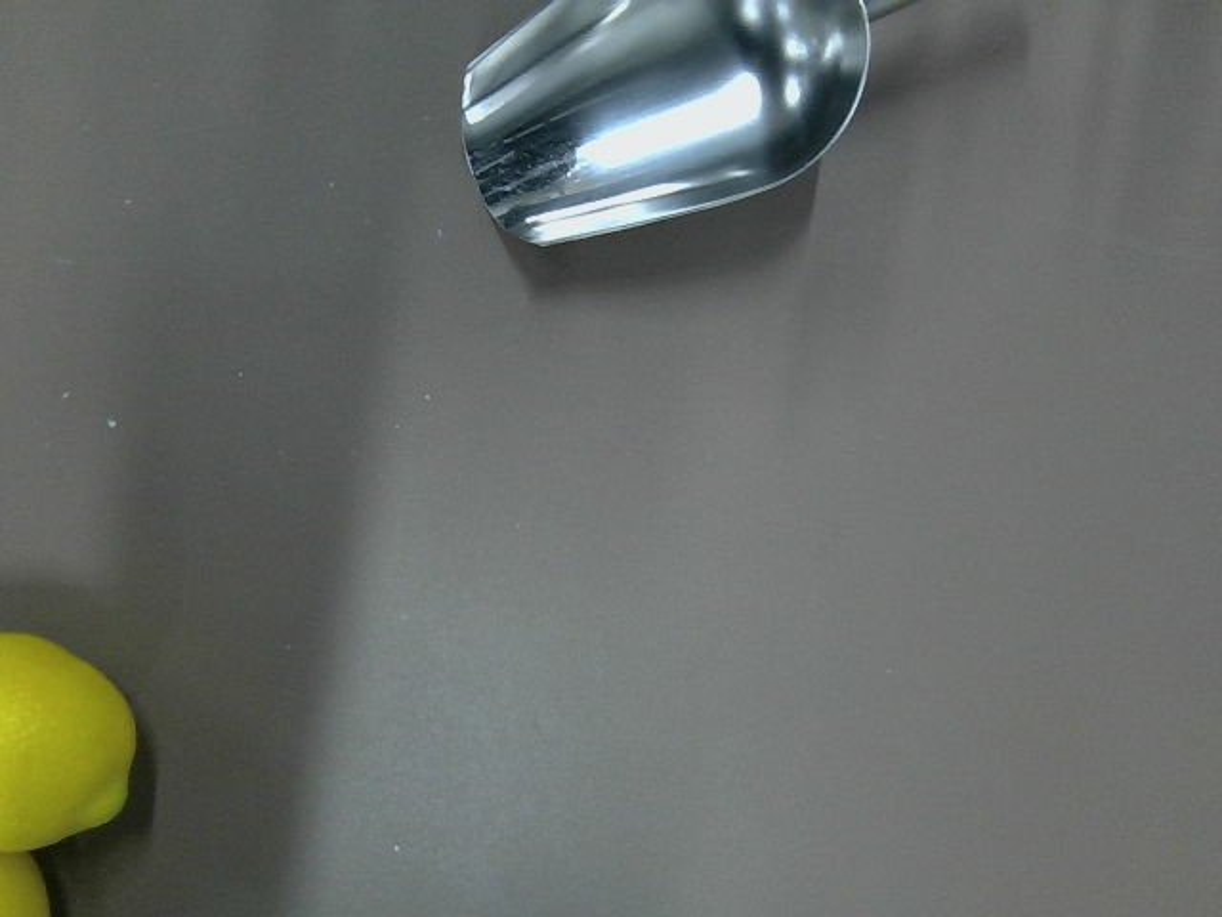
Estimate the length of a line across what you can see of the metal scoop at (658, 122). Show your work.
Real size: about 13.7 cm
Edges: (464, 122), (846, 122)
Apparent size = 846 - 464 = 382 px
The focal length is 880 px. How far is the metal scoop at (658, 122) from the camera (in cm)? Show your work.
Depth = focal length * real size / apparent size = 880 * 13.7 / 382 = 31.6 cm
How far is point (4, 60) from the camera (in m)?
0.323
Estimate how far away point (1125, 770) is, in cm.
37.9
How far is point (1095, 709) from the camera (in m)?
0.376
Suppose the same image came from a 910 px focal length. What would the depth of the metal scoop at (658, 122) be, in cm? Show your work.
Depth = focal length * real size / apparent size = 910 * 13.7 / 382 = 32.6 cm
